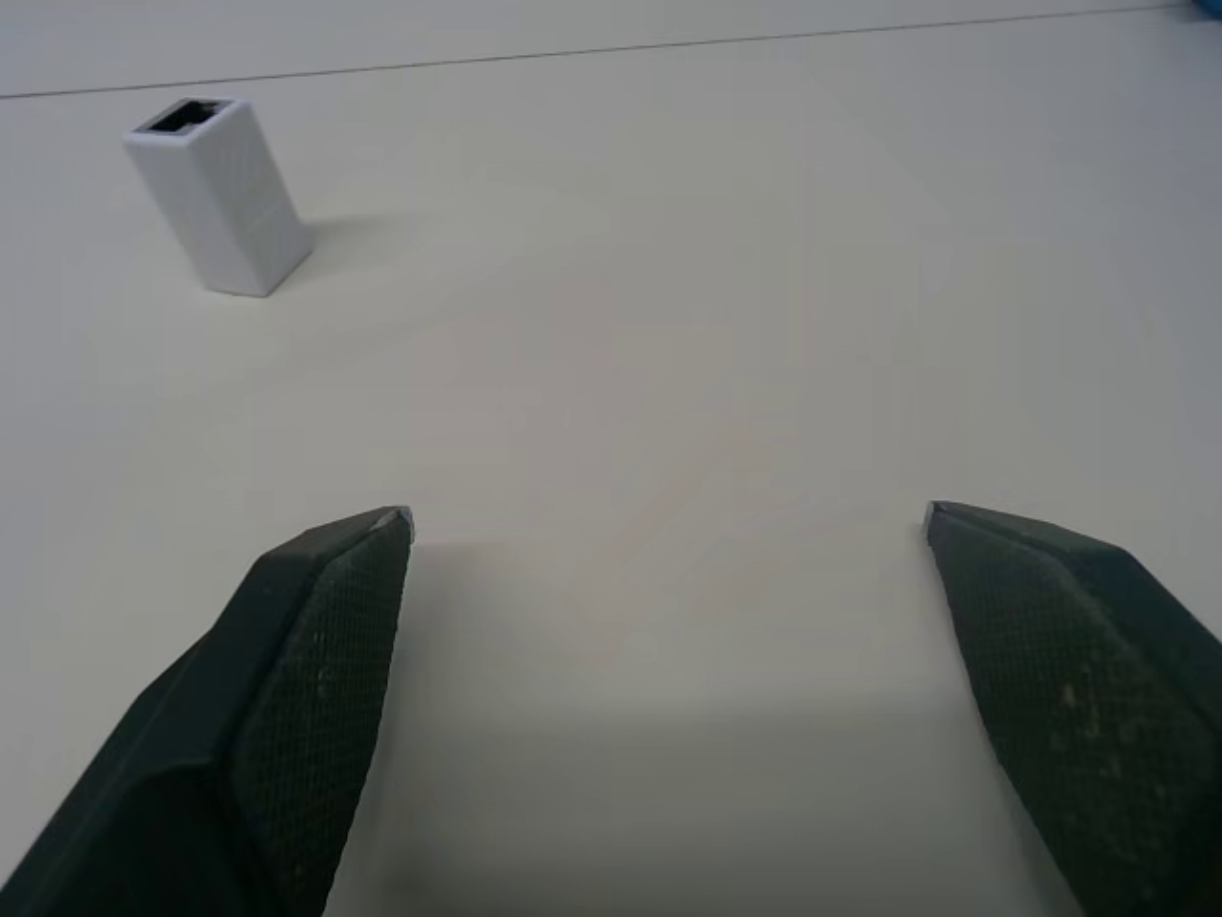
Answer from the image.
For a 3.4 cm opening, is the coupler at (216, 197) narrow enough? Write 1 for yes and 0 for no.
1
